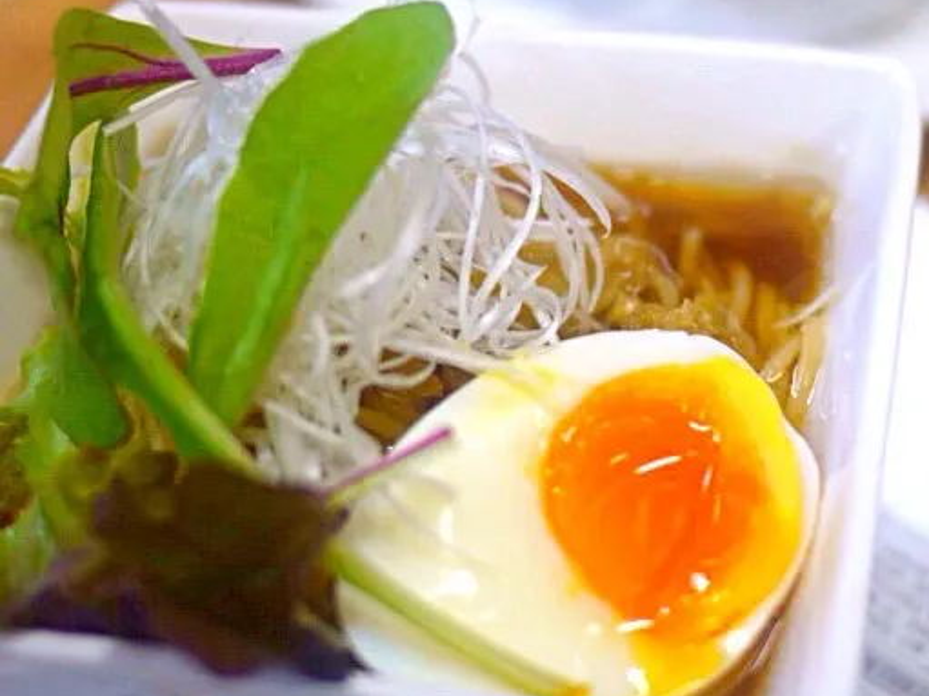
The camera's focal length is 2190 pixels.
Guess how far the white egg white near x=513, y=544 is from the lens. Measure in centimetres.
23.7
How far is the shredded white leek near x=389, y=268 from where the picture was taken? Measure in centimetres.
23.9
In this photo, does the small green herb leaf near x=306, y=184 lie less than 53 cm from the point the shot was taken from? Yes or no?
Yes
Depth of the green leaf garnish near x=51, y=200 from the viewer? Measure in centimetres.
23.4
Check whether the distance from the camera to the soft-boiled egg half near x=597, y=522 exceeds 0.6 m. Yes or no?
No
